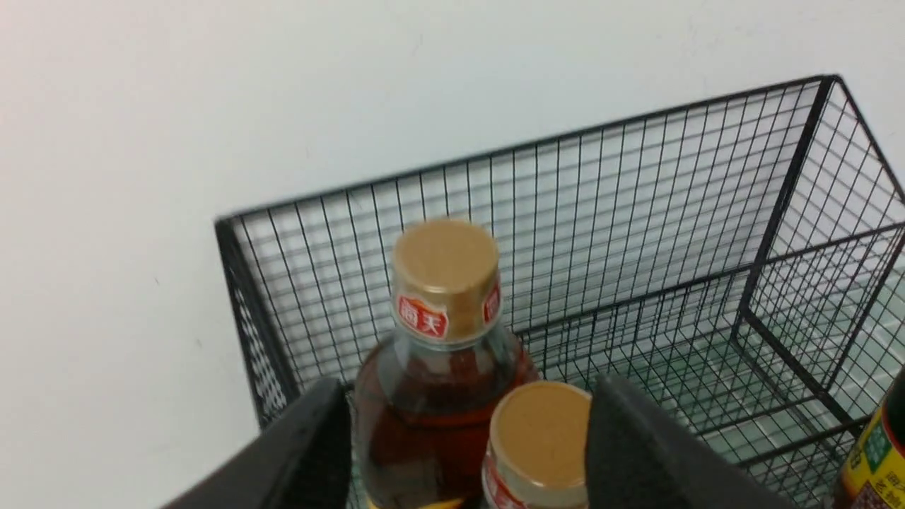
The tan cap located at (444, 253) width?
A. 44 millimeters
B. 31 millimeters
B. 31 millimeters
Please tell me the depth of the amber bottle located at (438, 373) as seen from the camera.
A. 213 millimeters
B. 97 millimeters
A. 213 millimeters
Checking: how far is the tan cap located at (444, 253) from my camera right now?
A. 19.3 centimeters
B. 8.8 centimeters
A. 19.3 centimeters
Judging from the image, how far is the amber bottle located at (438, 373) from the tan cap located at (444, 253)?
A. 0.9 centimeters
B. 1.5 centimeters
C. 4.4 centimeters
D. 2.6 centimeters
C. 4.4 centimeters
